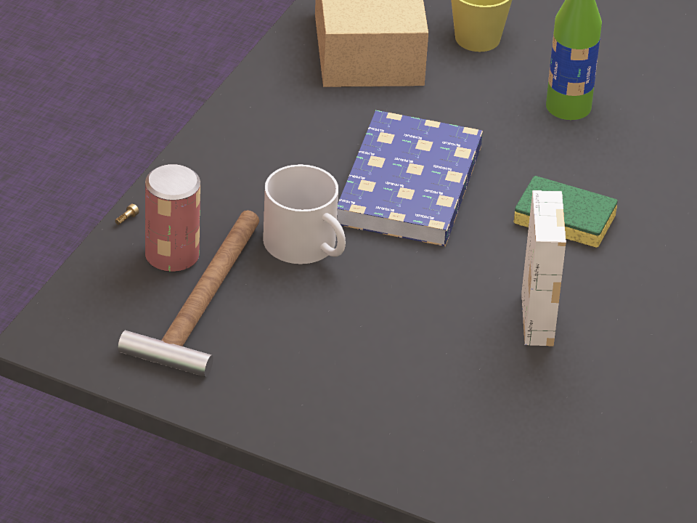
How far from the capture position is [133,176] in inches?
194.46

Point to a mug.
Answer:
(302, 215)

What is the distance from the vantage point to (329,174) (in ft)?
12.353

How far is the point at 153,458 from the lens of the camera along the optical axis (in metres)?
4.453

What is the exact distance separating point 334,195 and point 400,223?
10.9 centimetres

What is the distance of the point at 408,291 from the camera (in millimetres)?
3735

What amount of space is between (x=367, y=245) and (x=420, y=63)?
336 mm

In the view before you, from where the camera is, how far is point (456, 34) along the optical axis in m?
4.113

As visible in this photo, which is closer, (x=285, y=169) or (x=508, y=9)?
(x=285, y=169)

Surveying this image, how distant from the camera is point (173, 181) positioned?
3.682 metres

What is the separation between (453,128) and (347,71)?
0.178 metres

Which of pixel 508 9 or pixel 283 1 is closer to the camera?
pixel 508 9

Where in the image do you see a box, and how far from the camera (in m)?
(372, 42), 3.993 m

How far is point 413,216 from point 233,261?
0.774 ft

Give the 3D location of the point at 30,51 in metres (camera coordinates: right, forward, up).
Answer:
(-0.536, 5.178, 0.354)

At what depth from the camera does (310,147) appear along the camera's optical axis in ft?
12.923

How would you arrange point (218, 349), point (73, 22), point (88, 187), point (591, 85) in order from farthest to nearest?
point (73, 22) → point (88, 187) → point (591, 85) → point (218, 349)

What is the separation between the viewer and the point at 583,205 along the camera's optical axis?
383.3cm

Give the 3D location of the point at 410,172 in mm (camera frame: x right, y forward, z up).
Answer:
(78, 3866, 112)
